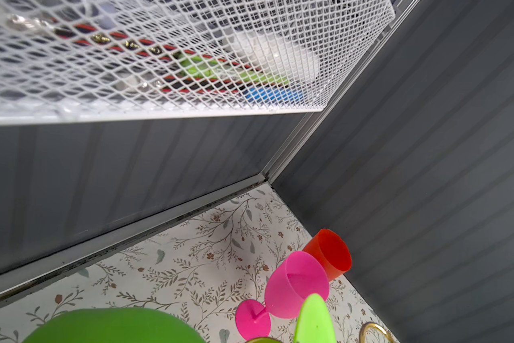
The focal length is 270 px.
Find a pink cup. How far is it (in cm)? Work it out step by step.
Pixel: (281, 297)
Endpoints: (264, 302), (323, 268)
Size in the image = √((323 - 264)² + (302 - 268)²) = 68 px
Actual size ≈ 10.6 cm
Depth = focal length × actual size / size in the image = 270 × 10.6 / 68 = 42.1 cm
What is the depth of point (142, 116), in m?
0.116
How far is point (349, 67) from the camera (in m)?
0.279
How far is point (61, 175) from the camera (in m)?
0.293
